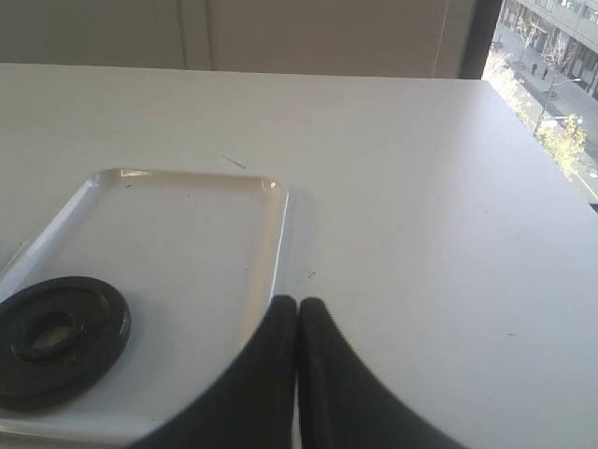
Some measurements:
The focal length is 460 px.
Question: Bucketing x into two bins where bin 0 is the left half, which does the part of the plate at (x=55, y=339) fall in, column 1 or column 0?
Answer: Column 0.

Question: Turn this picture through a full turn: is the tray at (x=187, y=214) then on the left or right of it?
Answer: Left.

